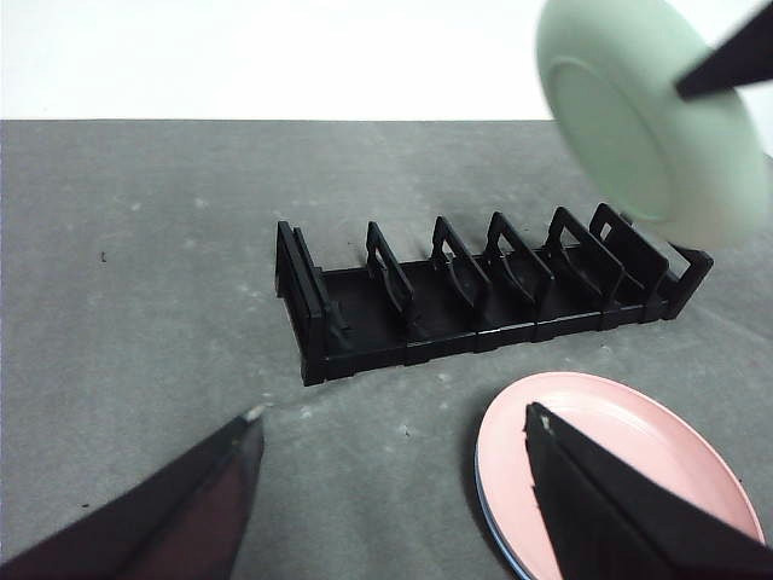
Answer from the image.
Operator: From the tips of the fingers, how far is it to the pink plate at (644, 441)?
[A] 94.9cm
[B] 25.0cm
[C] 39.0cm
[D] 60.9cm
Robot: [C] 39.0cm
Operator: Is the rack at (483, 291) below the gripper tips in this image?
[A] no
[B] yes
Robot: [A] no
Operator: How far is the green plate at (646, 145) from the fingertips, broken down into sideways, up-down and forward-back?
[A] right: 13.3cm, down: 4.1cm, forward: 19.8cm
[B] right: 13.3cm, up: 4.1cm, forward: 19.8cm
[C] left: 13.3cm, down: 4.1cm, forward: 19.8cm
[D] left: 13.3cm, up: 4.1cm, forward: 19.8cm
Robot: [B] right: 13.3cm, up: 4.1cm, forward: 19.8cm
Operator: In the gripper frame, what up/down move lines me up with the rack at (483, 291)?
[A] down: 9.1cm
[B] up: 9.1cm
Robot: [A] down: 9.1cm
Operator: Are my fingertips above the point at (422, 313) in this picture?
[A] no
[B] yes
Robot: [A] no
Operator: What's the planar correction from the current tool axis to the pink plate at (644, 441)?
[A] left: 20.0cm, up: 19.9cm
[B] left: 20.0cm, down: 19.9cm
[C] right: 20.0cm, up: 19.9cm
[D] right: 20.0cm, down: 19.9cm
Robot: [D] right: 20.0cm, down: 19.9cm
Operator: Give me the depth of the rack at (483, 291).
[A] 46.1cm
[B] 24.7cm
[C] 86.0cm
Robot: [A] 46.1cm
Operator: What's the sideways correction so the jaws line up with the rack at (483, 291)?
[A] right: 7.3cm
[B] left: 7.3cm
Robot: [A] right: 7.3cm
